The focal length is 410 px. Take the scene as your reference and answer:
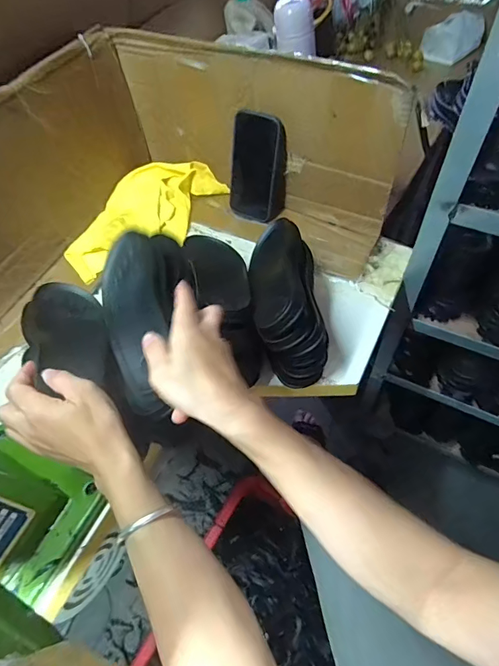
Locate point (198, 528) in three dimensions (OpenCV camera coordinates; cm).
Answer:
(-14.7, 56.8, 120.4)

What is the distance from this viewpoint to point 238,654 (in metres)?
0.32

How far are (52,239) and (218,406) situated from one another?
52.5cm

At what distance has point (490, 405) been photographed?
0.79m

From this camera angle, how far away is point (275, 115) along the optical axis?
0.60 meters

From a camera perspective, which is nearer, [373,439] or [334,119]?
[334,119]

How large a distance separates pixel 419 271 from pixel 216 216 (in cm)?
36.8

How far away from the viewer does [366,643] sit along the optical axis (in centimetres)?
50.9

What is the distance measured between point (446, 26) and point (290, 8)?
0.53m

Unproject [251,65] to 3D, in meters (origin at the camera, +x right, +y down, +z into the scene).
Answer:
(0.004, -0.379, 0.564)

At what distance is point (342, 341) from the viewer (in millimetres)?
573

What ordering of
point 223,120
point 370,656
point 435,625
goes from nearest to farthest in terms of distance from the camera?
point 435,625
point 370,656
point 223,120

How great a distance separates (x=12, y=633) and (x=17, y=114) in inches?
23.87

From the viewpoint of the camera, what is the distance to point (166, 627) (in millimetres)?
326

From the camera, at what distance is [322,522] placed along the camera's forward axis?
1.099 ft

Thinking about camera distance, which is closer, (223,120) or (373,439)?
(223,120)

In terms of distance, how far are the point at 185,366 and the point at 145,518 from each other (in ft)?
0.45

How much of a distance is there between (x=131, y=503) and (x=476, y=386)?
688 millimetres

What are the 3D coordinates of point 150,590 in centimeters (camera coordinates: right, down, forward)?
(-7.9, 20.8, 33.8)

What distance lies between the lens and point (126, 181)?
770 millimetres

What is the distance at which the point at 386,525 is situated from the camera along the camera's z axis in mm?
323

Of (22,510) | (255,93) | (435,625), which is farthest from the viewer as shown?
(255,93)

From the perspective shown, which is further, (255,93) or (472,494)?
(472,494)
